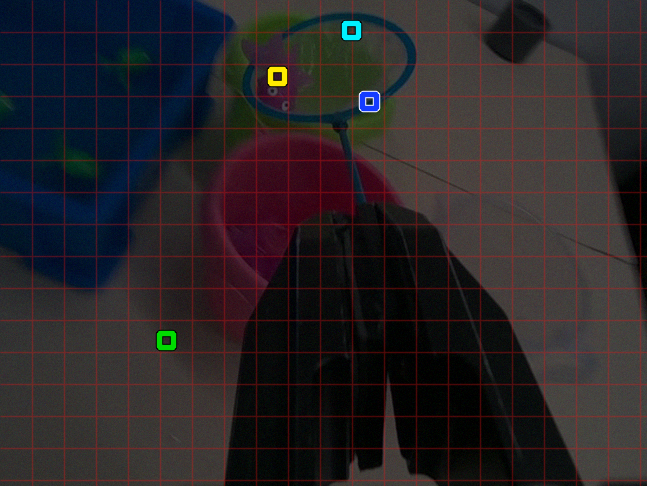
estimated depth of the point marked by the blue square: 20 cm
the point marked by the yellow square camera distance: 21 cm
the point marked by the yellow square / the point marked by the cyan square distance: 4 cm
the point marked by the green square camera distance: 27 cm
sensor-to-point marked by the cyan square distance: 21 cm
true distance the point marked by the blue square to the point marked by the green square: 18 cm
